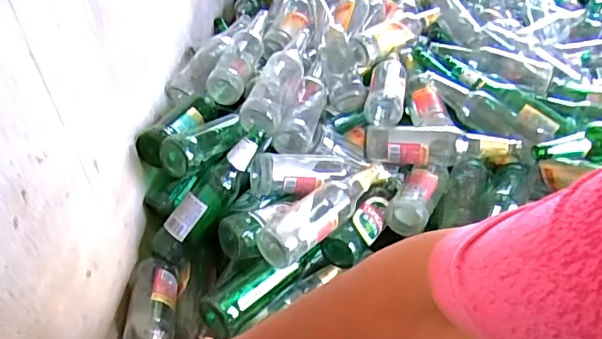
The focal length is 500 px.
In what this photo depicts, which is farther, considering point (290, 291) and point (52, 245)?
point (290, 291)

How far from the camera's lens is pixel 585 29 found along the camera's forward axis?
1.260m

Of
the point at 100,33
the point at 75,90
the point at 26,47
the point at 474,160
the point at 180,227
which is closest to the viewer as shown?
the point at 26,47

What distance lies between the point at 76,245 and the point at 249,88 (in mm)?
423

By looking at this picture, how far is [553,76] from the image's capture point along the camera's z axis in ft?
3.486

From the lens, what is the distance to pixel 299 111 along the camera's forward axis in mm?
928

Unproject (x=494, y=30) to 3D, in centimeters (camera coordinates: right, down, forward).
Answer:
(42.5, -30.6, 110.9)

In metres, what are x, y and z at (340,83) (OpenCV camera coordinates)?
(0.078, -0.170, 0.996)

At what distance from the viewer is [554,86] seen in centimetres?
106.9

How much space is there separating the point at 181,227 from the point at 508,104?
2.098 feet

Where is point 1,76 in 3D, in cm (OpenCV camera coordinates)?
(-31.0, -9.7, 52.2)

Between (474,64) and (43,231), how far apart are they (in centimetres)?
90.0

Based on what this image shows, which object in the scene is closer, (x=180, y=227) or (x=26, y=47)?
(x=26, y=47)

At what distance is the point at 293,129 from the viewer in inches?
33.50

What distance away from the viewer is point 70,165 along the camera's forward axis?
2.119ft

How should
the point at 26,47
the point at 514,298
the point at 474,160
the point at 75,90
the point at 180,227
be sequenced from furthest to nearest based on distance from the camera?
the point at 474,160 → the point at 180,227 → the point at 75,90 → the point at 26,47 → the point at 514,298

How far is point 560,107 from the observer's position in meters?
1.010

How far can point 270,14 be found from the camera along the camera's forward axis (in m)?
1.177

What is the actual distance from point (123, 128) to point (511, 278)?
671 millimetres

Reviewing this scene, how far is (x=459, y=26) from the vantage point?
1.154 m

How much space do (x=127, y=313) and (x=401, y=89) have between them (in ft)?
1.989

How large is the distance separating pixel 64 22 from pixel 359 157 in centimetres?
53.1
